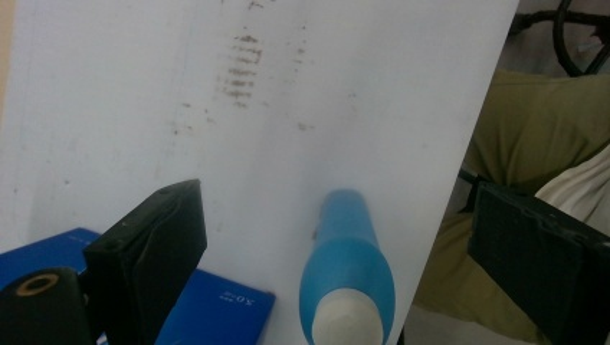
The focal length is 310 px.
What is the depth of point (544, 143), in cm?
40.2
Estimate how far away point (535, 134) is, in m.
0.404
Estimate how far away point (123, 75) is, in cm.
33.6
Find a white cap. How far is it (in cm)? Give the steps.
Position in the image: (346, 325)
Opposite edges: (315, 316), (379, 316)
Size in the image = 379 - 315 = 64 px
Physical size ≈ 2.9 cm
Distance = focal length * physical size / size in the image = 310 * 2.9 / 64 = 14.0 cm
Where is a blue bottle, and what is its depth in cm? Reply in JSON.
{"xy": [346, 298], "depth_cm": 14.5}
